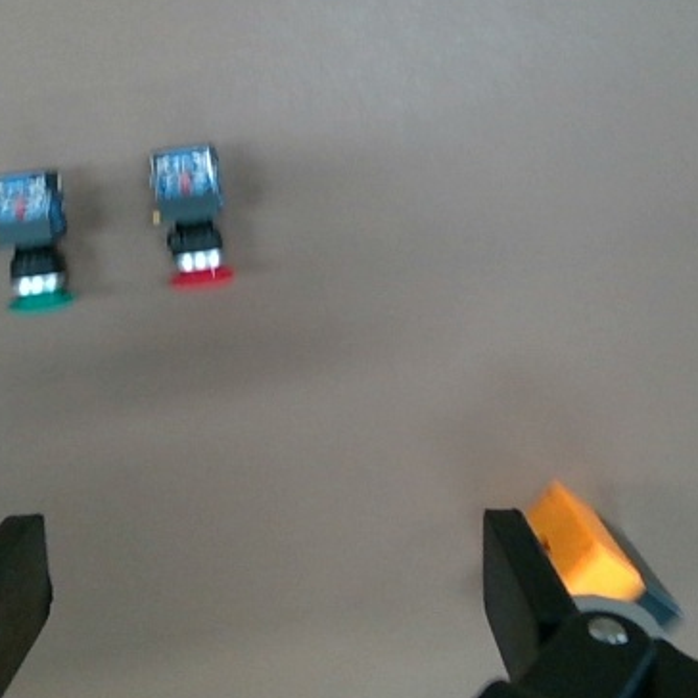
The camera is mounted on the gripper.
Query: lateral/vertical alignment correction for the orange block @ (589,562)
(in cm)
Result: right: 16.2 cm, then down: 13.5 cm
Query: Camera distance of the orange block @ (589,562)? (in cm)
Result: 40.2 cm
